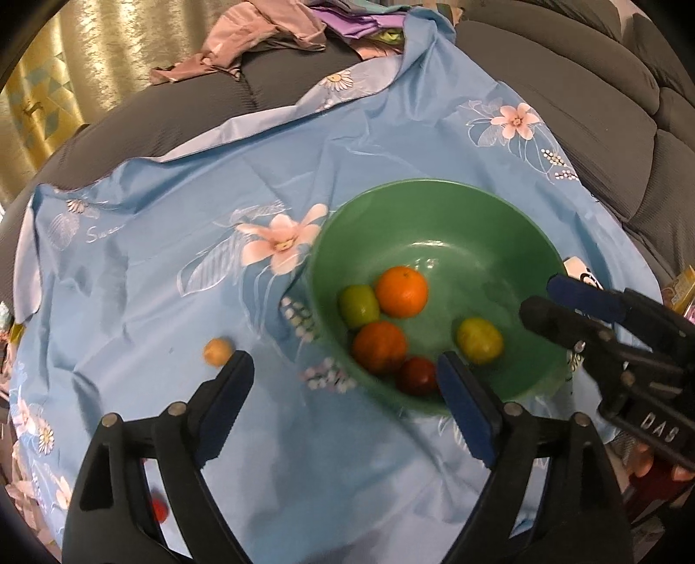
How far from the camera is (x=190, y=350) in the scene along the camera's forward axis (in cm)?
22.6

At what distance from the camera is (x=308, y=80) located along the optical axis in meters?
0.422

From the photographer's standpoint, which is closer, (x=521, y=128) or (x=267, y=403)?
(x=267, y=403)

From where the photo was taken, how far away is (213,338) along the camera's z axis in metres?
0.213

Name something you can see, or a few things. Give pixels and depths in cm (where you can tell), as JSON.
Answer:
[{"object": "small tan fruit", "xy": [218, 352], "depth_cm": 20.5}, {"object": "green fruit", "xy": [358, 306], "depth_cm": 21.6}, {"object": "grey couch", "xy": [586, 96]}, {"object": "brighter orange", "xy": [401, 292], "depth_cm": 21.2}, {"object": "green bowl", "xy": [438, 226], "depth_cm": 25.8}, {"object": "yellow-green fruit", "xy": [478, 339], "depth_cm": 18.9}]

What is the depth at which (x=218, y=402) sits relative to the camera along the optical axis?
2.91 inches

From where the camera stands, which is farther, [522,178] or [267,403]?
[522,178]

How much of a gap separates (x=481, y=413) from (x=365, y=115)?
501 millimetres

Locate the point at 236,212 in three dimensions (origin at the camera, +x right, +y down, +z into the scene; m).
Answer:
(-0.150, -0.095, 0.325)

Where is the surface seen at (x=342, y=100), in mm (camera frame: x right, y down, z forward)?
(-13, -370, 445)

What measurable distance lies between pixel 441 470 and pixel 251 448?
15.2 cm

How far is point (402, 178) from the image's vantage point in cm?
35.8

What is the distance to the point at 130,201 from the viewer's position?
1.104ft

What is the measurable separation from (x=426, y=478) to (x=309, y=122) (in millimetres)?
570

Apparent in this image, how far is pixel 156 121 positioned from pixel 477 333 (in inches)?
22.96

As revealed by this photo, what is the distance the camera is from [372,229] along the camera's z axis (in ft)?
0.791

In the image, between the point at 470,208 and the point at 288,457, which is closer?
the point at 288,457

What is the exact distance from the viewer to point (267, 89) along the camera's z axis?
0.411m
